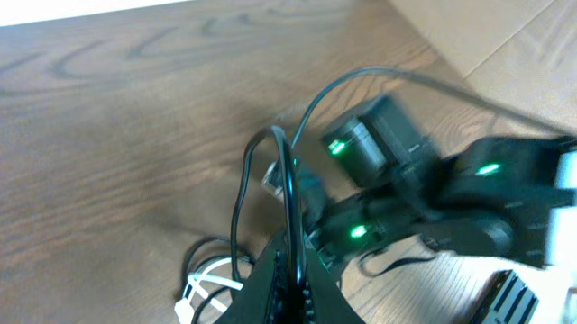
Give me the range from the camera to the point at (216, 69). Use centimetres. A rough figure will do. about 50 centimetres
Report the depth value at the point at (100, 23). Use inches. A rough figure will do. about 18 inches
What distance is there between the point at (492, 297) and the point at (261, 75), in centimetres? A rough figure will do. about 53 centimetres
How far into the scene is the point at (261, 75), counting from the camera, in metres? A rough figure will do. about 0.53 metres
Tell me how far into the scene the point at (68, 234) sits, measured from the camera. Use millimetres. about 327 millimetres
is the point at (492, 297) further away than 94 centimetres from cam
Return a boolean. false
